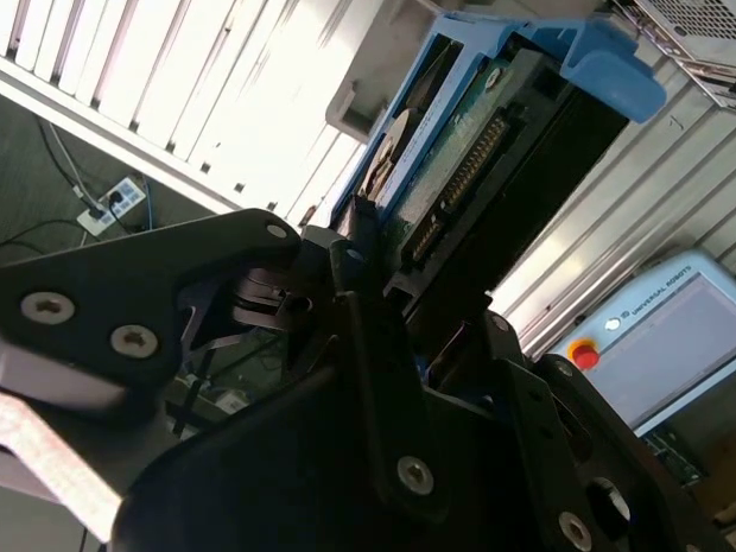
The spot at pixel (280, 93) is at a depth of 0.47 metres.
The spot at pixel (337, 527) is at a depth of 0.06 metres.
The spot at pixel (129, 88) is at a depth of 0.46 metres.
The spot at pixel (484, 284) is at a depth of 0.12 metres.
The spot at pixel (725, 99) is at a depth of 0.43 metres.
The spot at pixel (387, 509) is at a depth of 0.06 metres.
